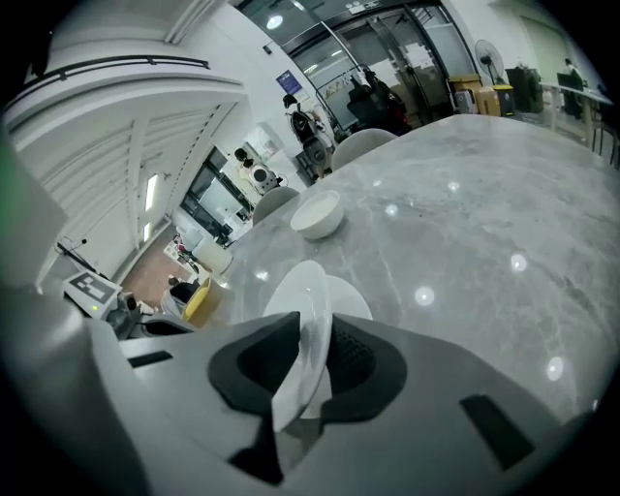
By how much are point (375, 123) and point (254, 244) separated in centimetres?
224.3

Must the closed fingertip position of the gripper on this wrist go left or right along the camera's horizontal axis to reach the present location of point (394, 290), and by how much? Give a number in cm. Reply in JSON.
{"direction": "right", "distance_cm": 9.2}

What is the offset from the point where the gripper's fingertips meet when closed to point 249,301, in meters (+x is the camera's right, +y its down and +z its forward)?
(-0.112, 0.065, 0.158)

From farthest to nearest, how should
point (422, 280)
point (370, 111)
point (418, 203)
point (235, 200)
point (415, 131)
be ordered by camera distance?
1. point (235, 200)
2. point (370, 111)
3. point (415, 131)
4. point (418, 203)
5. point (422, 280)

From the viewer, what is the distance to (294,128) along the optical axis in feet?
5.92

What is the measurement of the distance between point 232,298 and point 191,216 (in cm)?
598.8

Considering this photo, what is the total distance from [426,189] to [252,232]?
1.893 ft

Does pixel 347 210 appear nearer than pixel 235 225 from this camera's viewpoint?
Yes

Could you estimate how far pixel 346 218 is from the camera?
0.851 feet

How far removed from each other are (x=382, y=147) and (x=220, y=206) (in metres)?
4.78

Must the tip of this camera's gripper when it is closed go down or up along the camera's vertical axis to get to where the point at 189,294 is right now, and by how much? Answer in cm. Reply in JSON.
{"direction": "down", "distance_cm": 29.7}

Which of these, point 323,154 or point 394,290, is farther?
point 323,154

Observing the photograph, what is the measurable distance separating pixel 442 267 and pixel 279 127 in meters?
3.25

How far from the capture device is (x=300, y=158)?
98.73 inches

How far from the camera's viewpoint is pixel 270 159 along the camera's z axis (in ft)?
8.19

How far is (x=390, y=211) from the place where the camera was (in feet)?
0.67

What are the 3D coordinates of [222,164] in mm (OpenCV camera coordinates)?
(-2318, -2068, 3264)

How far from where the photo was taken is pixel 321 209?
0.870 ft

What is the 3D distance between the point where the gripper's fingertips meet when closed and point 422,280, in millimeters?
118

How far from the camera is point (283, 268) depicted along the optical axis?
0.27 meters

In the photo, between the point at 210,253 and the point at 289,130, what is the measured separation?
2912mm

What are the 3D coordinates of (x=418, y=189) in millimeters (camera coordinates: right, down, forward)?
(174, -84, 193)

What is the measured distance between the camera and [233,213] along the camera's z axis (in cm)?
407.9

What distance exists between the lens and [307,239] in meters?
0.29

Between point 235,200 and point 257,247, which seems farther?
point 235,200

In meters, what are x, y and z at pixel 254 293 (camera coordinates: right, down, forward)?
(-0.112, 0.103, 0.275)

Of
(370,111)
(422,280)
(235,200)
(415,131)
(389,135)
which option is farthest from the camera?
(235,200)
